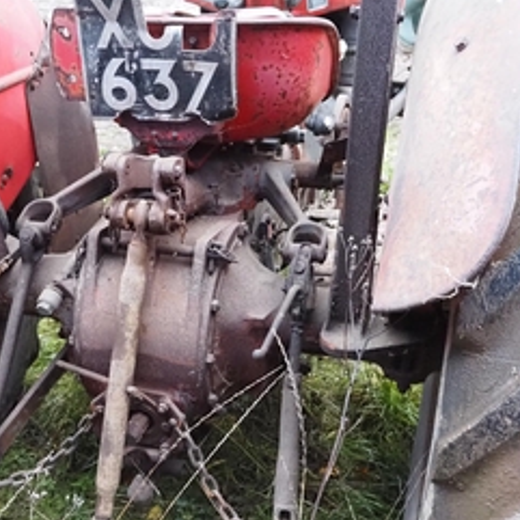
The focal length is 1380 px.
Seen from the camera, the rusty metal fender seen at [458, 130] lies at a depth of 2.13 m.
The distance between the lens and the white number plate seen at [154, 61] is 2.45 m.
From the rusty metal fender seen at [458, 130] to the white number plate seen at [154, 61] it is 0.60 m.
From the viewpoint of this photo, point [508, 281] is 2.08 m away.
From where the picture was taken, point [203, 400] is about 2.62 m away.
